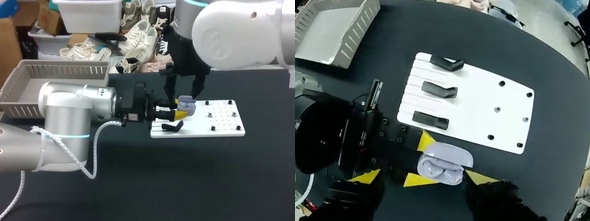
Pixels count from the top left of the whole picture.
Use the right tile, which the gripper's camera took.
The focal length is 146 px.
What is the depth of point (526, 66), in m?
0.29
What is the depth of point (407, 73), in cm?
31.4
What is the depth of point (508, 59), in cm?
29.7
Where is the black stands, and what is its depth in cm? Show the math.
Position in the image: (438, 90)
Edge pixels: (422, 86), (456, 94)
Size in pixels = sqrt((456 - 422)^2 + (94 - 86)^2) = 35 px
Real size ≈ 6.6 cm
Distance from the camera = focal length * real size / size in pixels = 146 * 6.6 / 35 = 27.5 cm
